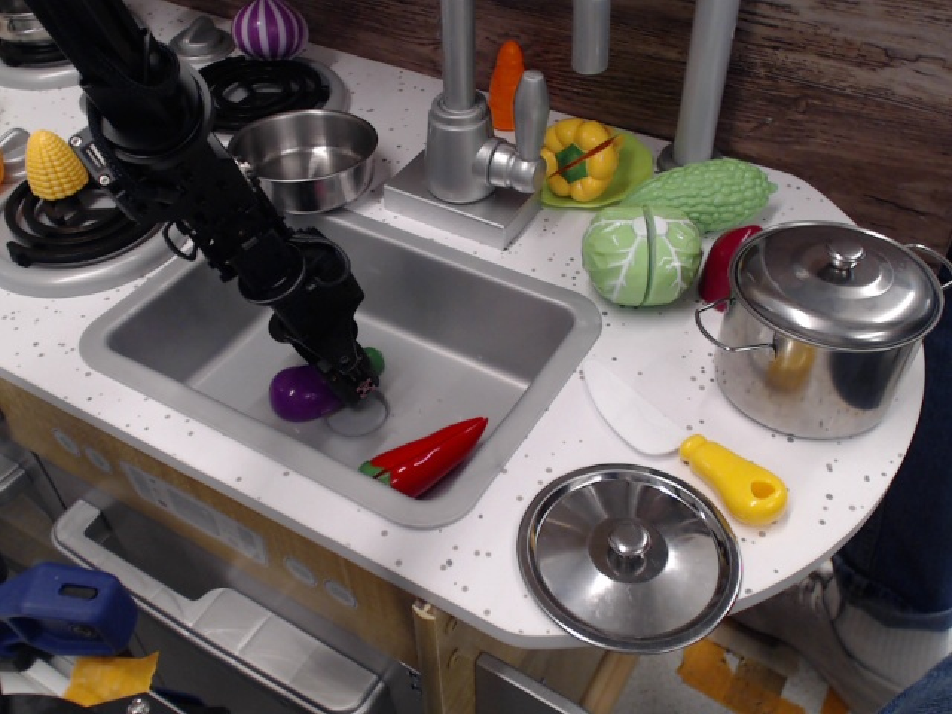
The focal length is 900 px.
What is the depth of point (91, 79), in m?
0.329
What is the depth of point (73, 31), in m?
0.302
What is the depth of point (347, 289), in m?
0.516
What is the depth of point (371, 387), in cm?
51.7
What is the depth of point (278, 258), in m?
0.477
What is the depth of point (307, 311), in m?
0.505
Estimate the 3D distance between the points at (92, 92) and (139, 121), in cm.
2.0
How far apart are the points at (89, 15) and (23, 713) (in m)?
0.217
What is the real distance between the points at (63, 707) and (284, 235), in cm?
27.6
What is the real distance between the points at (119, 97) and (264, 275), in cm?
15.5
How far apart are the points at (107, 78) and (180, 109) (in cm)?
3.4
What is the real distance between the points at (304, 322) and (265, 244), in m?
0.057
